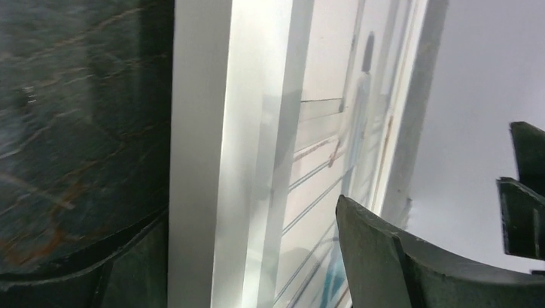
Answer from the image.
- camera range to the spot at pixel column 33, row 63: 9.0 cm
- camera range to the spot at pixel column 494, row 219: 65.6 cm
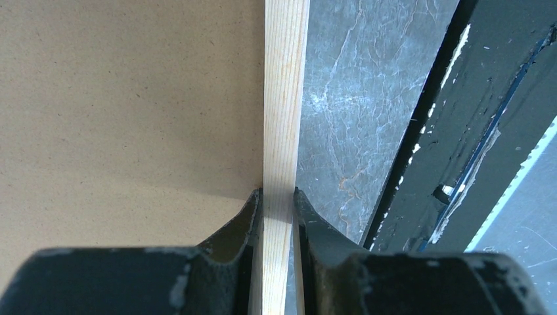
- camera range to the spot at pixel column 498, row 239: 31.5 cm
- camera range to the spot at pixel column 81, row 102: 18.0 cm
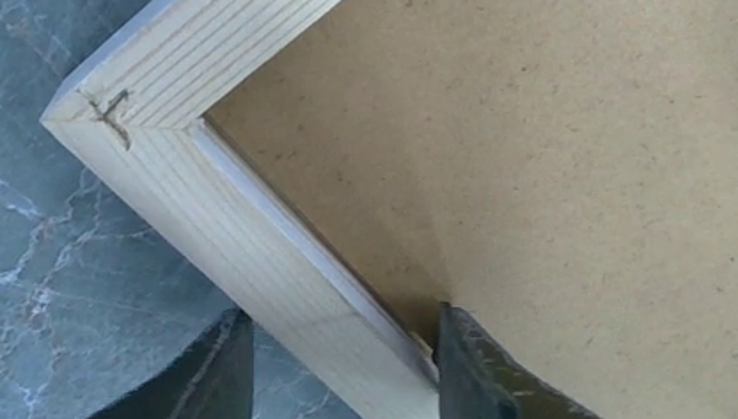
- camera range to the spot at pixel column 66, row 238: 14.5 cm
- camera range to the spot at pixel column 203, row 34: 11.3 cm
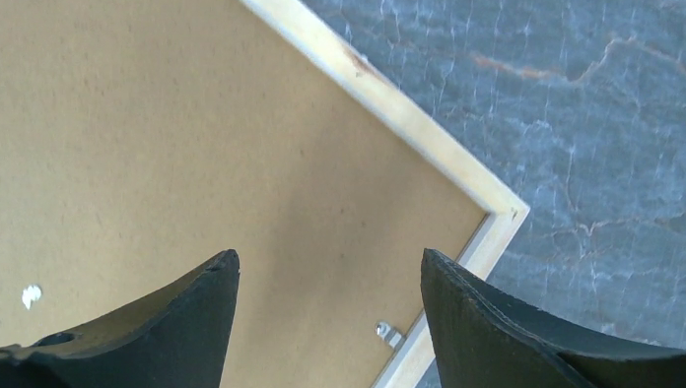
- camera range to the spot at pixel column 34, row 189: 18.6 cm
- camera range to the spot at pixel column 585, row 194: 27.4 cm
